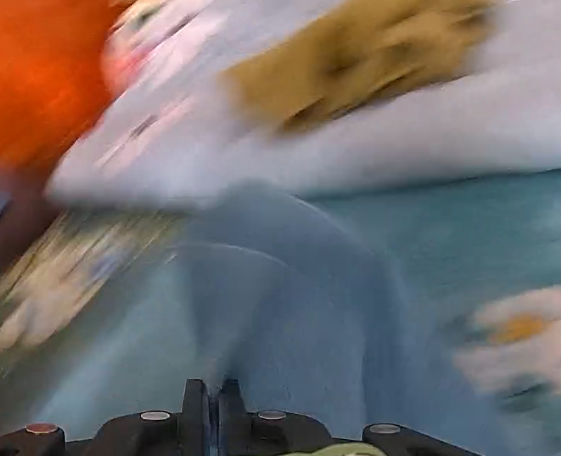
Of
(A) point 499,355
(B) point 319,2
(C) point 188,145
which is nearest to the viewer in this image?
(A) point 499,355

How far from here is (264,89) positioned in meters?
0.49

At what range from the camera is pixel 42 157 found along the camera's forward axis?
0.97 m

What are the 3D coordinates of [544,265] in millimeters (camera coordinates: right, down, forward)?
(165, 20, 297)

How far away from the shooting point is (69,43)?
102.4 cm

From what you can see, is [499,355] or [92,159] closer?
[499,355]

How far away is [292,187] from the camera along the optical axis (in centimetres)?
49.5

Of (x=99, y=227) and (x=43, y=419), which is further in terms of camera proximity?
(x=99, y=227)

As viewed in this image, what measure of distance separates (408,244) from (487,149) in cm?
10.1

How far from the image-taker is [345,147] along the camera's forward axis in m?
0.45

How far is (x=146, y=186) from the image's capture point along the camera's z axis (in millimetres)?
632

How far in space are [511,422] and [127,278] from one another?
15.76 inches

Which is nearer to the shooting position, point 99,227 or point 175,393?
point 175,393

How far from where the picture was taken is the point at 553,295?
0.904ft

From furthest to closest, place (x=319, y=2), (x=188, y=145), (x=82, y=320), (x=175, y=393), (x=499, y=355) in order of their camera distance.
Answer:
(x=319, y=2), (x=188, y=145), (x=82, y=320), (x=175, y=393), (x=499, y=355)

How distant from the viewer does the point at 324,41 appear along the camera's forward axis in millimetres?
480

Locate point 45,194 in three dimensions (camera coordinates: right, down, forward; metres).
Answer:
(-0.378, -0.058, 0.790)

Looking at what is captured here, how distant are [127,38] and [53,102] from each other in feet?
0.68

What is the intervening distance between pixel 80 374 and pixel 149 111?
427mm

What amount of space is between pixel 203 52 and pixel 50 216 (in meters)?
0.36

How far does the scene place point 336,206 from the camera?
45.5cm

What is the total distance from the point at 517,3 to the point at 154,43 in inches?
23.89

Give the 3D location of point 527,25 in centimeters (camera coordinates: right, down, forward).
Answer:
(26.5, -21.4, 48.1)
